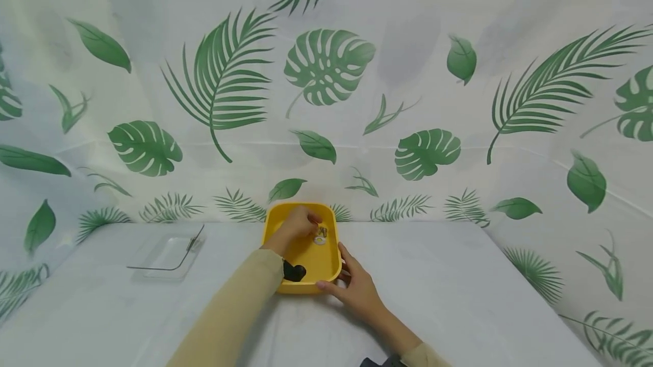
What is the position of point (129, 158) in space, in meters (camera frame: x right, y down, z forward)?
(-0.398, -0.058, 0.523)

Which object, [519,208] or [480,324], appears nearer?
[480,324]

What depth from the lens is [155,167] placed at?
0.55m

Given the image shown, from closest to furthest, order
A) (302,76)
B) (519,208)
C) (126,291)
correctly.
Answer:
(302,76), (126,291), (519,208)

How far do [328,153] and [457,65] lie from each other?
284 millimetres

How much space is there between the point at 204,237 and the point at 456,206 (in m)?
0.66

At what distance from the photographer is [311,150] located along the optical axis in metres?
0.52

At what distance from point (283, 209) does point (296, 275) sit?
0.17m

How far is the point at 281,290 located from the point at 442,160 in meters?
0.46

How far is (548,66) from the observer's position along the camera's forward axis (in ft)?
1.45

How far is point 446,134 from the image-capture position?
1.672 ft

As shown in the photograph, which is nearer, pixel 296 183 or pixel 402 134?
pixel 402 134

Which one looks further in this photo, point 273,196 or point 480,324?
point 273,196

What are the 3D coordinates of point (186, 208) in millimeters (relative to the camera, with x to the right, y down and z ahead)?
(-332, 71, 630)

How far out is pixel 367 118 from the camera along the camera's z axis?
0.48 m

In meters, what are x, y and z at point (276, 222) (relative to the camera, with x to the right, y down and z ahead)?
(-0.088, 0.094, 0.547)

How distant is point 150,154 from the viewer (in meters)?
0.53

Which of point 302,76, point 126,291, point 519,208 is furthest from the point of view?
point 519,208

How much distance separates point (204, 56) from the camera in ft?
1.32

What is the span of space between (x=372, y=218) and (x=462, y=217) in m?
0.26

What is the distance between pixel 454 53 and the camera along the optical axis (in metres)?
0.41

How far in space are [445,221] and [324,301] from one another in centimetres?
43.9

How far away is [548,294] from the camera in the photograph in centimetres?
51.3
